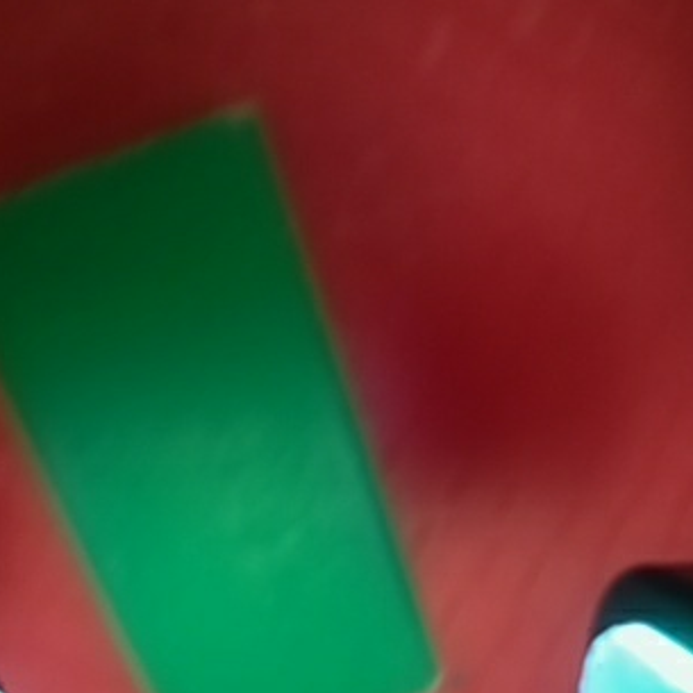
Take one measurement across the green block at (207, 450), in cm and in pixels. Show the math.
Actual size ≈ 3.5 cm
Edge pixels: (59, 512), (351, 391)
Apparent size = √((351 - 59)² + (512 - 391)²) = 316 px
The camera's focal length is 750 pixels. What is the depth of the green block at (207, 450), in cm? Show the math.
Distance = focal length · actual size / apparent size = 750 · 3.5 / 316 = 8.3 cm
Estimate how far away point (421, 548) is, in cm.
9.8
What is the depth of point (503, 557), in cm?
10.0
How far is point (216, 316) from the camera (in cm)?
7.9
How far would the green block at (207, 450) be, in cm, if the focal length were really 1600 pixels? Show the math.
Distance = focal length · actual size / apparent size = 1600 · 3.5 / 316 = 17.7 cm
